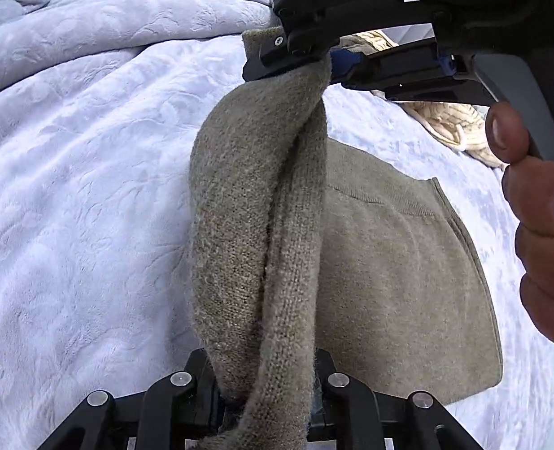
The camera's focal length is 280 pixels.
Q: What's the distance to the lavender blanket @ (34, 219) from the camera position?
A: Approx. 144 millimetres
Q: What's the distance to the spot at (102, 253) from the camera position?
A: Approx. 159 millimetres
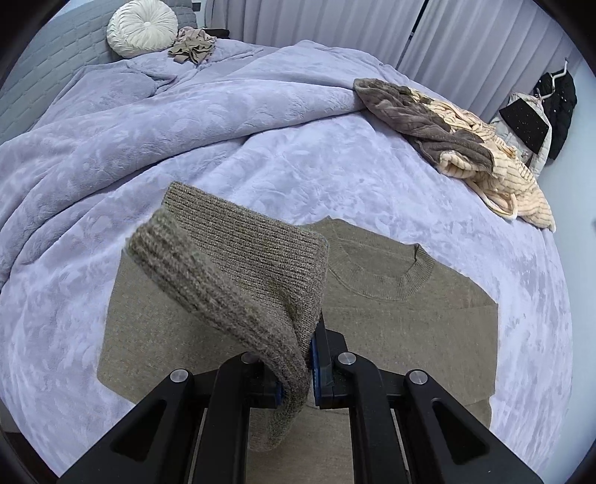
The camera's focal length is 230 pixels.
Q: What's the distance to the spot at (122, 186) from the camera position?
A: Approx. 248 millimetres
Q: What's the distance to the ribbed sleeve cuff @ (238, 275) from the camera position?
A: Approx. 82 millimetres
